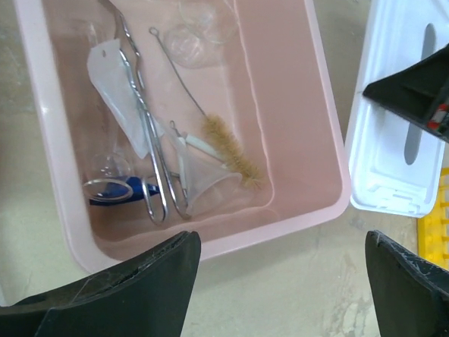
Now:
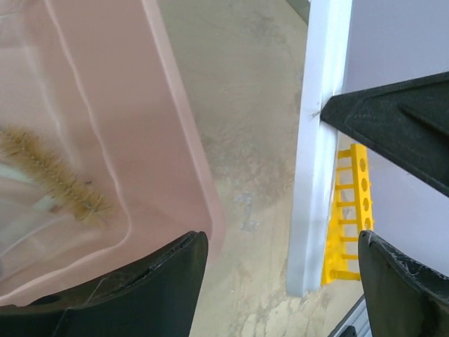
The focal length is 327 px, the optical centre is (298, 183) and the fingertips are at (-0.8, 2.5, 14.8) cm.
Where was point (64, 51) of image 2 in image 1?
[245, 67]
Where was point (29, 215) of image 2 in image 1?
[214, 173]
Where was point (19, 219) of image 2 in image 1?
[208, 176]
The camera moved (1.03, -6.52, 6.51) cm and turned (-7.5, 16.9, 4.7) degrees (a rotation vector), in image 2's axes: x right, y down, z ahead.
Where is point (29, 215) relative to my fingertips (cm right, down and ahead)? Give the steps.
Same point in image 1: (214, 173)
Lens distortion: small
Corrected for the turn = (214, 173) rotated by (7.5, -16.9, -4.7) degrees = (95, 138)
Parallax in y = 138 − 215 = -77 px
Pixels from centre = 138 − 183 = -45 px
Depth = (focal length × move down − pixels from centre × move ahead) / parallax = (327 × (-6.52) − (-45) × 6.51) / (-77) = (-2132.04 − (-292.95)) / (-77) = -1839.09 / (-77) = 23.9 cm
Right of the camera ≈ -20.0 cm
Down from the camera ≈ 2.4 cm
From the fingertips = (right, down, depth) − fingertips = (-20.0, 2.4, 23.9) − (-0.8, 2.5, 14.8) = (-19.2, -0.1, 9.1) cm
Between the fingers? no
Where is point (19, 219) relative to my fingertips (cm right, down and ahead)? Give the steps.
Same point in image 1: (208, 176)
Lens distortion: small
Corrected for the turn = (208, 176) rotated by (7.5, -16.9, -4.7) degrees = (87, 141)
Parallax in y = 141 − 219 = -78 px
Pixels from centre = 141 − 183 = -42 px
Depth = (focal length × move down − pixels from centre × move ahead) / parallax = (327 × (-6.52) − (-42) × 6.51) / (-78) = (-2132.04 − (-273.42)) / (-78) = -1858.62 / (-78) = 23.8 cm
Right of the camera ≈ -20.6 cm
Down from the camera ≈ 2.7 cm
From the fingertips = (right, down, depth) − fingertips = (-20.6, 2.7, 23.8) − (-0.8, 2.5, 14.8) = (-19.8, 0.2, 9.0) cm
Between the fingers? no
